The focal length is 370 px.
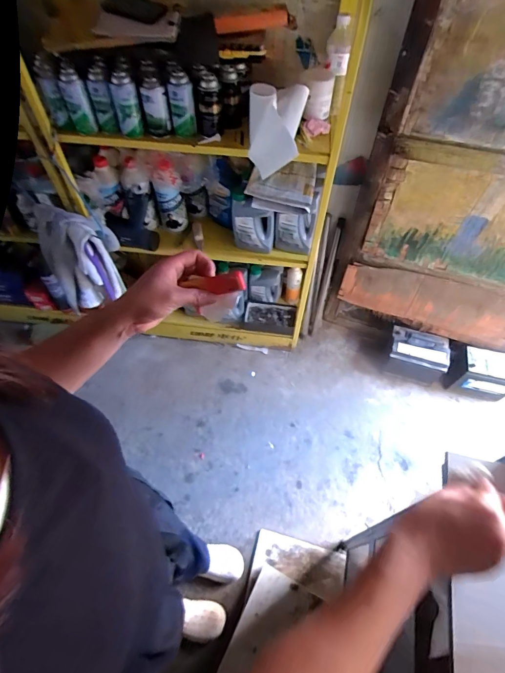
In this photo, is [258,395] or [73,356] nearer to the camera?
[73,356]

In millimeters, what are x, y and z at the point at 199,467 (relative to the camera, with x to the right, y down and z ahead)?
(-215, 536, 1501)

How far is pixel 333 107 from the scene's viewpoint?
1116 mm

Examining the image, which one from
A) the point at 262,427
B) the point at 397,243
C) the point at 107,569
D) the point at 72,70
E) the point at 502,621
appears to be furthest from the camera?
the point at 262,427

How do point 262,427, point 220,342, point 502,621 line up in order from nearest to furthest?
point 502,621
point 262,427
point 220,342

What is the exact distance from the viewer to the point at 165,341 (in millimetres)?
1808

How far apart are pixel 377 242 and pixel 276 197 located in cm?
52.2

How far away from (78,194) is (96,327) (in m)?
0.87

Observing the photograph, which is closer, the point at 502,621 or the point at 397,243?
the point at 502,621

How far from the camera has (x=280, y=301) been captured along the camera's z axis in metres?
1.80

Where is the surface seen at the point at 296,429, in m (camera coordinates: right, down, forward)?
(0.190, 0.405, 1.592)

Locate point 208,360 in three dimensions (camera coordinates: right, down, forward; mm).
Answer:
(-212, 114, 1756)

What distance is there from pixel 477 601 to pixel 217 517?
117.1 cm

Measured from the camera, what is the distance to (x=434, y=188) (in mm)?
1198

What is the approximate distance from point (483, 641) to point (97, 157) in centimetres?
139.8

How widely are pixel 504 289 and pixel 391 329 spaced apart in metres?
0.50

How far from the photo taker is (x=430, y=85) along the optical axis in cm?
100.4

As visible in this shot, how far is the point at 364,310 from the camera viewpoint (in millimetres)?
1855

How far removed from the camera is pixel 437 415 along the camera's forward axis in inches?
63.15

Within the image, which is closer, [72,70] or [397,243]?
[72,70]

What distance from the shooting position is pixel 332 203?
4.881ft

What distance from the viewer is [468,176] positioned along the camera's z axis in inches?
44.54

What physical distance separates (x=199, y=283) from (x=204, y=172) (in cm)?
81.0
